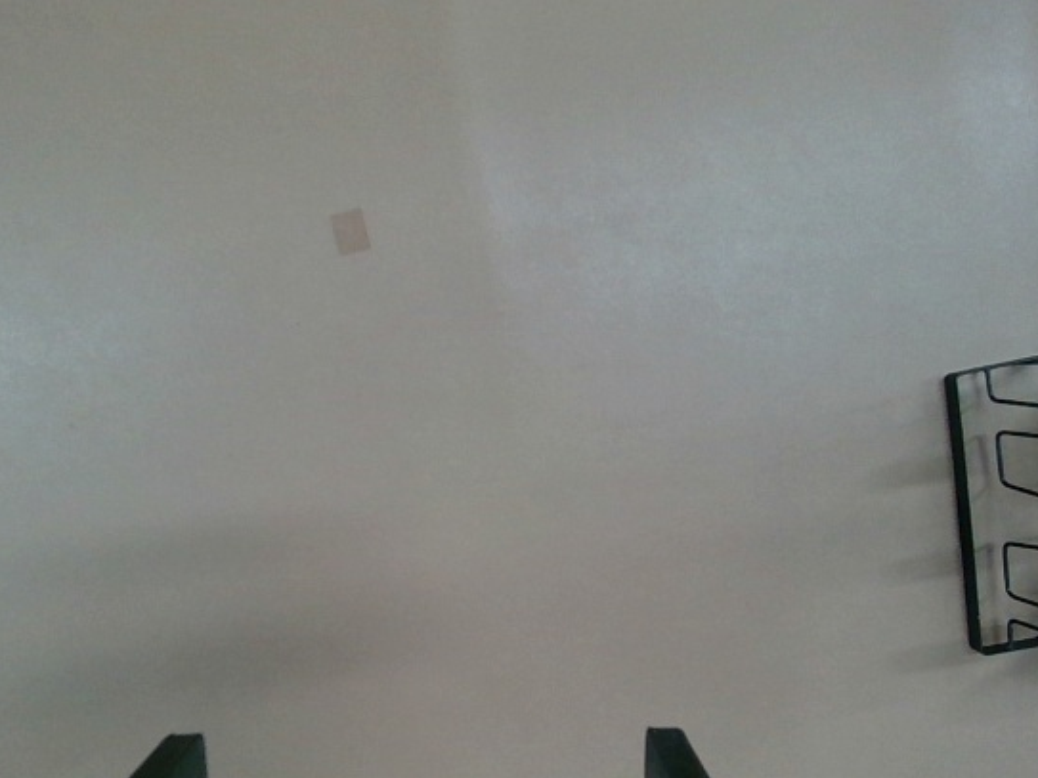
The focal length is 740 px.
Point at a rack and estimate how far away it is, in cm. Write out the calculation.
Pixel: (1012, 410)
Opposite edges: (1013, 362), (1013, 648)
Size in the image = 648 − 362 = 286 px
True size ≈ 22.9 cm
Distance = focal length × true size ÷ size in the image = 740 × 22.9 ÷ 286 = 59.3 cm
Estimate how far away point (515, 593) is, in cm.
57.6
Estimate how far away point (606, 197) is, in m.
0.538
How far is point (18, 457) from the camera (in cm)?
55.3
